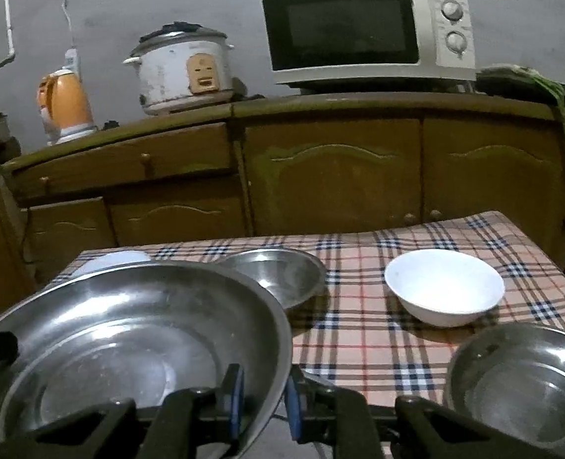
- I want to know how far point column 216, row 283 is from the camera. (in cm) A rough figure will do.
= 21
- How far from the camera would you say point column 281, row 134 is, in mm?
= 766
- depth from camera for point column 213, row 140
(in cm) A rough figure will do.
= 78
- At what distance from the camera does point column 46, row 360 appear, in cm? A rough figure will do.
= 19
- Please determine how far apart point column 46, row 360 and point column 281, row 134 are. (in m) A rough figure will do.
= 0.66
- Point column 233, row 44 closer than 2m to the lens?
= yep
